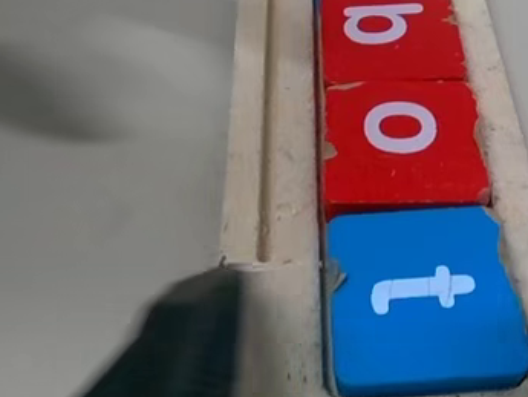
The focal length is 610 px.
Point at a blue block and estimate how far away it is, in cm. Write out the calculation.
Pixel: (440, 328)
Edge pixels: (330, 309), (517, 295)
Span in the image = √((517 - 330)² + (309 - 295)²) = 188 px
Actual span ≈ 2.9 cm
Depth = focal length · actual span / span in the image = 610 · 2.9 / 188 = 9.4 cm
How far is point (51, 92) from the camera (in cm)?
14.0
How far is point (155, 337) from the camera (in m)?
0.08
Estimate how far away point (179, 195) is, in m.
0.12
